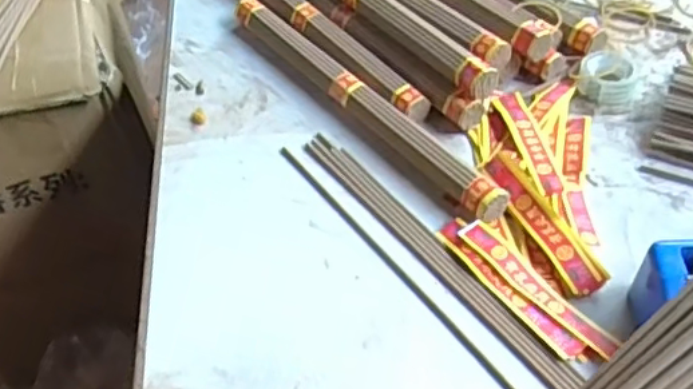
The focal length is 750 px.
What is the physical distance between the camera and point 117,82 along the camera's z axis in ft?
2.357

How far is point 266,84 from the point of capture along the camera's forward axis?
629 millimetres

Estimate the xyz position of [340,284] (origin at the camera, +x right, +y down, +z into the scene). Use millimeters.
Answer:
(-4, 58, 485)

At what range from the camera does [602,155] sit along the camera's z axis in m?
0.553

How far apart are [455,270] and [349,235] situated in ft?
0.252

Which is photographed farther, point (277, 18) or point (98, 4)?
point (98, 4)

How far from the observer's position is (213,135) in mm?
589

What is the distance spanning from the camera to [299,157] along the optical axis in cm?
56.4

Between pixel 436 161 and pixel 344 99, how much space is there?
95mm

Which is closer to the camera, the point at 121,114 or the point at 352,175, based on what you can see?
the point at 352,175

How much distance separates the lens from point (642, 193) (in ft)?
1.733

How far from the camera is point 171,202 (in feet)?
1.764

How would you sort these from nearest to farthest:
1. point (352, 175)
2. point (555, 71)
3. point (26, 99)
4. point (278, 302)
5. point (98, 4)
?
point (278, 302) → point (352, 175) → point (555, 71) → point (26, 99) → point (98, 4)

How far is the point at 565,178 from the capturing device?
1.720 feet

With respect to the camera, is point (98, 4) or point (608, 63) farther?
point (98, 4)

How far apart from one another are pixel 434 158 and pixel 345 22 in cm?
17.3

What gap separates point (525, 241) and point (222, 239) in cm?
20.4

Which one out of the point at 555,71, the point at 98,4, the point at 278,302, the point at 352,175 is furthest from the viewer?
the point at 98,4

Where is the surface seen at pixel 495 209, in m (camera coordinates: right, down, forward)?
(0.102, 0.010, 0.510)

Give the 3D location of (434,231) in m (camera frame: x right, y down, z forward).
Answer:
(0.060, 0.026, 0.508)

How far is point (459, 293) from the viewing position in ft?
1.548

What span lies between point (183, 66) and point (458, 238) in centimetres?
30.2

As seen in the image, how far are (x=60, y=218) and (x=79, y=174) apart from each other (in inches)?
2.46
